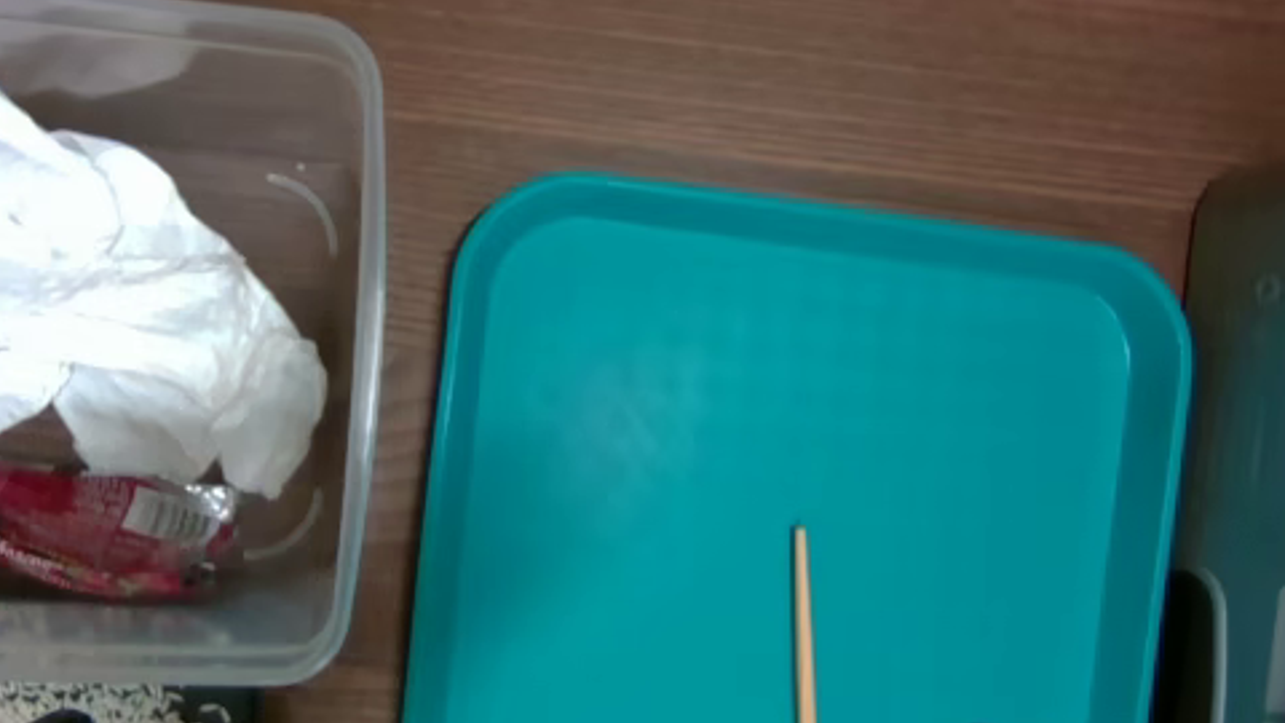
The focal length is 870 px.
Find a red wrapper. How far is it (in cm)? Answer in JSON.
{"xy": [103, 534], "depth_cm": 30.8}
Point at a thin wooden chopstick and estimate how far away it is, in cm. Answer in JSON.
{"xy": [804, 587], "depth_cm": 35.3}
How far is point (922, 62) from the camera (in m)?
0.356
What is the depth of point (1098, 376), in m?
0.364
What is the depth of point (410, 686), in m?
0.332
